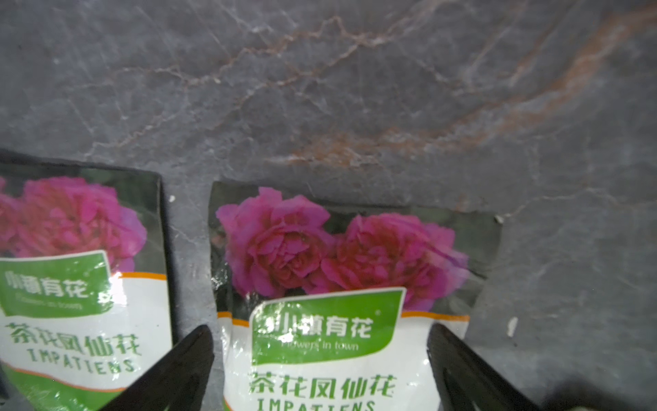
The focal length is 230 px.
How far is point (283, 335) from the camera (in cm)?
8.9
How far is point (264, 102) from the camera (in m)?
0.078
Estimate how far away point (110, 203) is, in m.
0.091
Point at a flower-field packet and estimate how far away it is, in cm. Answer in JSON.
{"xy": [336, 281], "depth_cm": 8.3}
